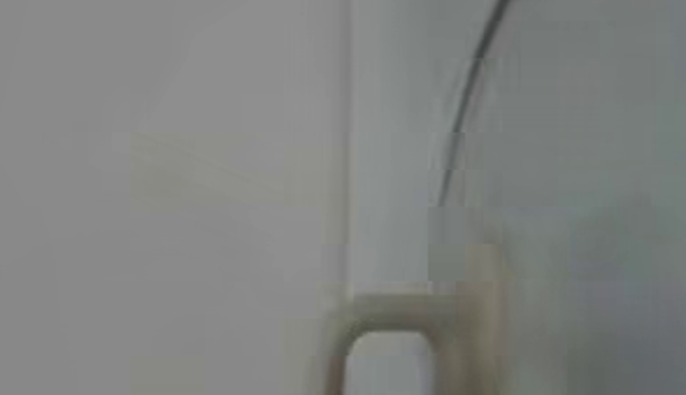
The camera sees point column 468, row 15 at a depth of 14.0in.
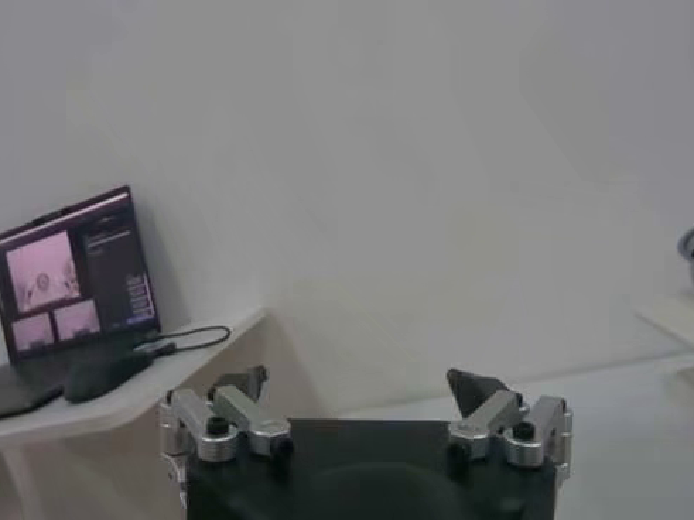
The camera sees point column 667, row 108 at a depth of 22.9in.
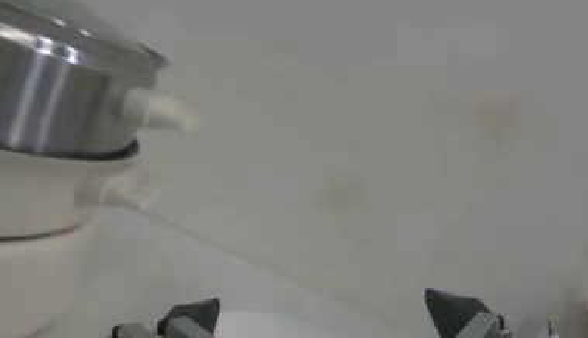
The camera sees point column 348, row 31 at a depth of 27.2in.
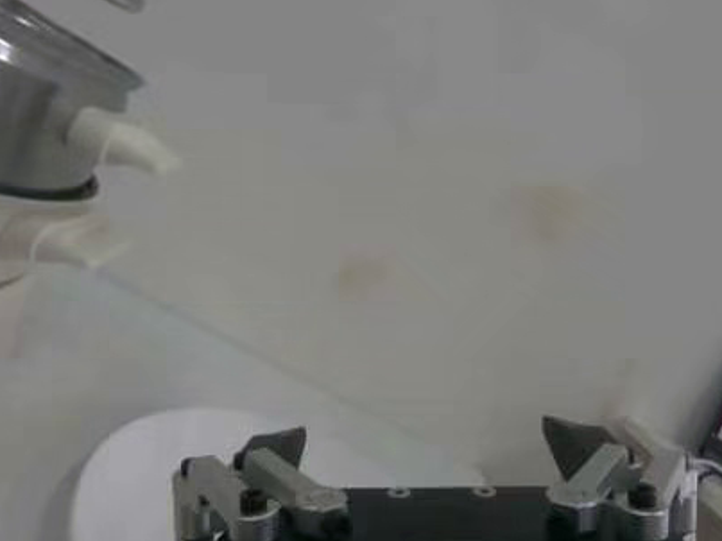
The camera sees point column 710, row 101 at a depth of 27.5in.
